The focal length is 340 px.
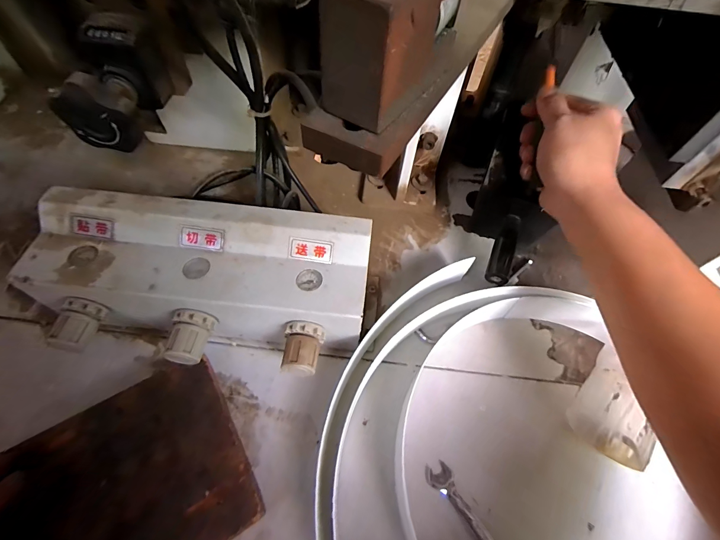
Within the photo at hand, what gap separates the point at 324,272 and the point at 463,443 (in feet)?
0.663

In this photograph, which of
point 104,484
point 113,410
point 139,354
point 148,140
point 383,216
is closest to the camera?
point 104,484

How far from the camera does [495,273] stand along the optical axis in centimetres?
36.1

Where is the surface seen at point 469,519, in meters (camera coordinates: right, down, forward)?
(0.090, 0.204, 0.283)

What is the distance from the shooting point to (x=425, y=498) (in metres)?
0.290

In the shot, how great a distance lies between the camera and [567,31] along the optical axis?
0.446 meters

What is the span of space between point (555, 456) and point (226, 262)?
0.352 metres

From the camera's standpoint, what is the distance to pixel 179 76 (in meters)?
0.333

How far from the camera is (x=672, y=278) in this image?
0.740ft

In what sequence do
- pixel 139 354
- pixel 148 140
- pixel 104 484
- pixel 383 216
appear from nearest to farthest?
1. pixel 104 484
2. pixel 139 354
3. pixel 383 216
4. pixel 148 140

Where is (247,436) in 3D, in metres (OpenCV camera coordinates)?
(-0.101, 0.150, 0.312)

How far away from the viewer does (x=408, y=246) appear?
42.9cm

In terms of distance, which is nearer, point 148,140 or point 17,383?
point 17,383

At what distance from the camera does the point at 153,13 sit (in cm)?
28.1

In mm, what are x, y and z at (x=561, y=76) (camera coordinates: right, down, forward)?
(294, -282, 486)

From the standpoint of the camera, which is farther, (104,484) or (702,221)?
(702,221)

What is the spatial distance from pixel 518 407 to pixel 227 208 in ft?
1.121

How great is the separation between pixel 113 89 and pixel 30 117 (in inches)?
17.32

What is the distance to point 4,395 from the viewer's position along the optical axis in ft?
1.054

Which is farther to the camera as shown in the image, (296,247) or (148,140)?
(148,140)

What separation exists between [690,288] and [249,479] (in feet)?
1.133

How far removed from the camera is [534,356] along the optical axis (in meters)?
0.361

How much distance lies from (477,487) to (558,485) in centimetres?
7.4
